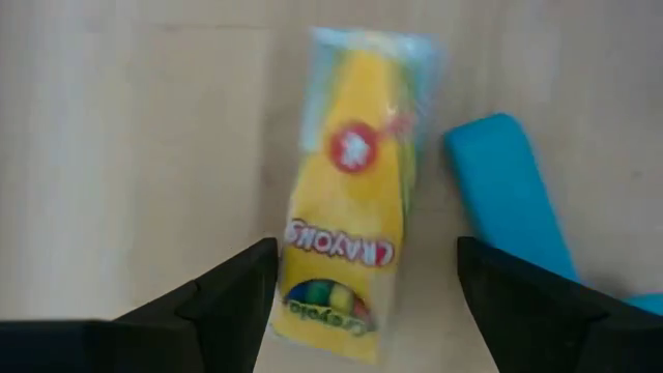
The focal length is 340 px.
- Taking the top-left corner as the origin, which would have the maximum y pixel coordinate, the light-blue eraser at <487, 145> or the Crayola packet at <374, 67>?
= the light-blue eraser
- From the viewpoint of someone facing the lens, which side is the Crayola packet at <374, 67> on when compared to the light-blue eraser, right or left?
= right
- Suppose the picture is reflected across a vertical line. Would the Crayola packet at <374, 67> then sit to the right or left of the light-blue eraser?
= right
